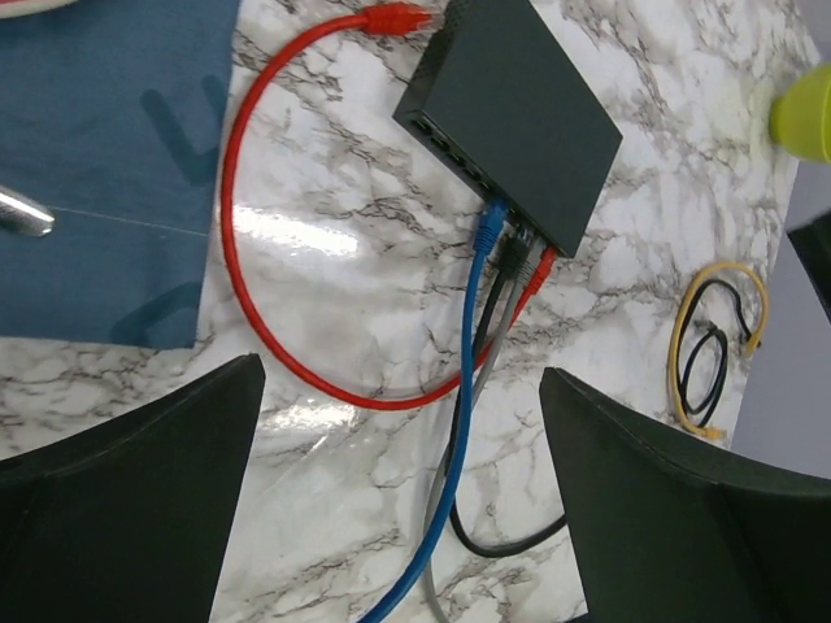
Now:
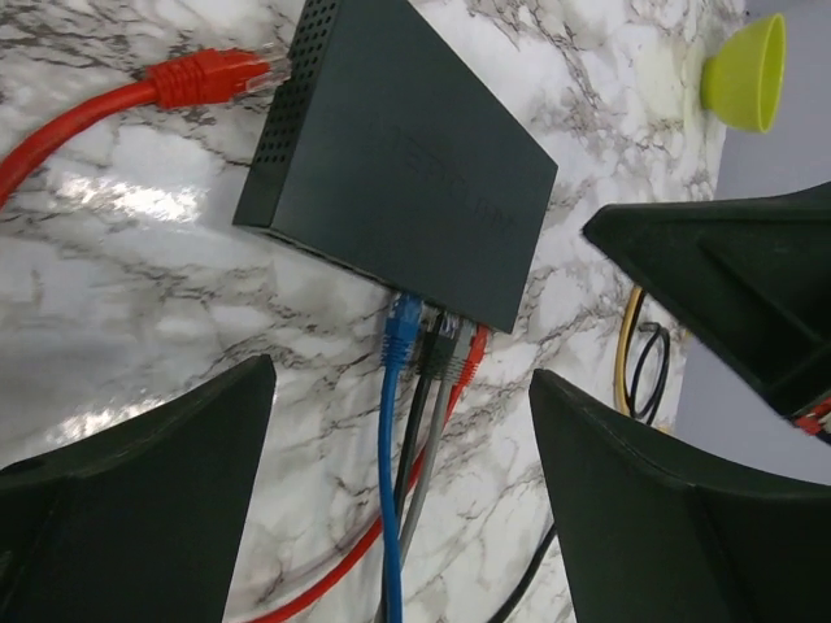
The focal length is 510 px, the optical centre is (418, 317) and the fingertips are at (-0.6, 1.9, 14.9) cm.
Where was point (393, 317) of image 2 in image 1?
[485, 214]
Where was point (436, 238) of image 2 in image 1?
[524, 158]
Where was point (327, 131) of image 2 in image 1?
[461, 62]
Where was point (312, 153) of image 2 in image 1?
[449, 75]
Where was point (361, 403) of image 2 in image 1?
[454, 279]
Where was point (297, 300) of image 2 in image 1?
[423, 184]
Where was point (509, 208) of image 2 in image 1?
[581, 154]
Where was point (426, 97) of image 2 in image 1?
[527, 58]
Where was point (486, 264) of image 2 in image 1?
[558, 192]
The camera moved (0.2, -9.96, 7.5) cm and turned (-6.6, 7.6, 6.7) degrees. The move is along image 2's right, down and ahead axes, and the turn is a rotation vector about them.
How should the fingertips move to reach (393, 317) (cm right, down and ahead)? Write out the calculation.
Match in image 1: (485, 214)
Lens distortion: small
With the camera's turn undone = (485, 214) rotated by (6.6, -7.6, -6.7) degrees = (402, 149)
Disparity in y = 149 - 317 = -168 px
Pixels from centre = 149 - 317 = -168 px
Depth = (focal length · move down - pixels from centre · move ahead) / disparity = (510 · (-9.96) - (-168) · 7.5) / (-168) = (-5079.6 - (-1260)) / (-168) = -3819.6 / (-168) = 22.7 cm
Right of the camera = (x - centre x) · depth / focal length = (393 - 418) · 22.7 / 510 = -1.1 cm
Down from the camera = (y - centre y) · depth / focal length = (317 - 317) · 22.7 / 510 = 0.0 cm
From the fingertips = (right, down, depth) - fingertips = (-1.1, 0.0, 22.7) - (-0.6, 1.9, 14.9) = (-0.5, -1.9, 7.8) cm
Between the fingers? no
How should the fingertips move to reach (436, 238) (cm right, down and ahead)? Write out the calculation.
Match in image 1: (524, 158)
Lens distortion: small
With the camera's turn undone = (524, 158) rotated by (6.6, -7.6, -6.7) degrees = (435, 86)
Disparity in y = 86 - 238 = -152 px
Pixels from centre = 86 - 317 = -231 px
Depth = (focal length · move down - pixels from centre · move ahead) / disparity = (510 · (-9.96) - (-231) · 7.5) / (-152) = (-5079.6 - (-1732.5)) / (-152) = -3347.1 / (-152) = 22.0 cm
Right of the camera = (x - centre x) · depth / focal length = (436 - 418) · 22.0 / 510 = 0.8 cm
Down from the camera = (y - centre y) · depth / focal length = (238 - 317) · 22.0 / 510 = -3.4 cm
From the fingertips = (right, down, depth) - fingertips = (0.8, -3.4, 22.0) - (-0.6, 1.9, 14.9) = (1.4, -5.3, 7.1) cm
Between the fingers? no
